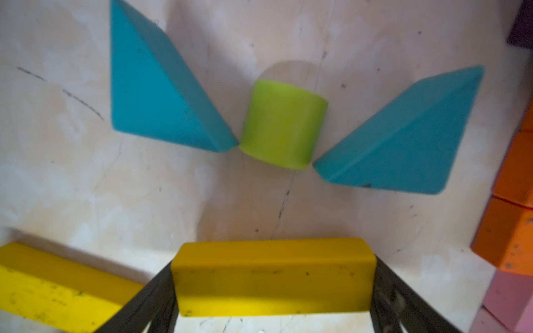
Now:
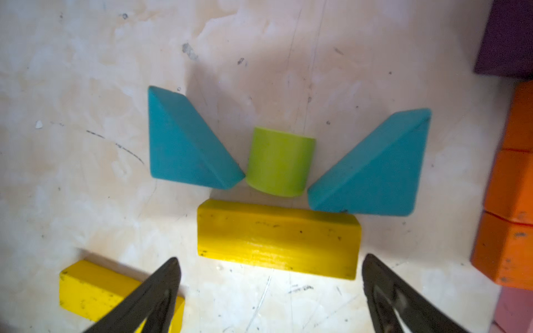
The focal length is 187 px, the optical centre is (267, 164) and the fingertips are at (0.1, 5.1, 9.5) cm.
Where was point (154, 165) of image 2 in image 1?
[118, 113]
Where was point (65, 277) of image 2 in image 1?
out of view
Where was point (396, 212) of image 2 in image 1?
[425, 189]
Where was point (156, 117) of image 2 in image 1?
[123, 41]
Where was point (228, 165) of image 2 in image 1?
[219, 125]
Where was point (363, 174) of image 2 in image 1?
[391, 142]
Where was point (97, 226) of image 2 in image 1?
[36, 200]
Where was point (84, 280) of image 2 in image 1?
[15, 268]
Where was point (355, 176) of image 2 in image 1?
[381, 144]
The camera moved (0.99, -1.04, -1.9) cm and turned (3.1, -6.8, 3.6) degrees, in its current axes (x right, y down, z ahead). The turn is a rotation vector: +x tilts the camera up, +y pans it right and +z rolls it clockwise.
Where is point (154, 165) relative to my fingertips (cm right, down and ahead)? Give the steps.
Match in image 1: (118, 113)
Lens distortion: small, but non-square pixels can throw off triangulation
Estimated depth ≈ 9.0 cm
Right of the camera = (x - centre x) · depth / focal length = (154 - 267) · 9.0 / 187 = -5.4 cm
Down from the camera = (y - centre y) · depth / focal length = (165 - 164) · 9.0 / 187 = 0.0 cm
From the fingertips = (right, down, depth) - fingertips = (-5.4, 0.0, 9.0) - (0.1, 5.1, 9.5) = (-5.5, -5.1, -0.5) cm
Is that point where the fingertips would close? no
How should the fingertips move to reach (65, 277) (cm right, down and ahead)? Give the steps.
Match in image 1: out of view, so can't triangulate
Estimated depth ≈ 13.3 cm
Right of the camera ≈ -14.5 cm
Down from the camera ≈ 7.5 cm
From the fingertips = (right, down, depth) - fingertips = (-14.5, 7.5, 13.3) - (0.1, 5.1, 9.5) = (-14.6, 2.4, 3.8) cm
Is that point where the fingertips would close? no
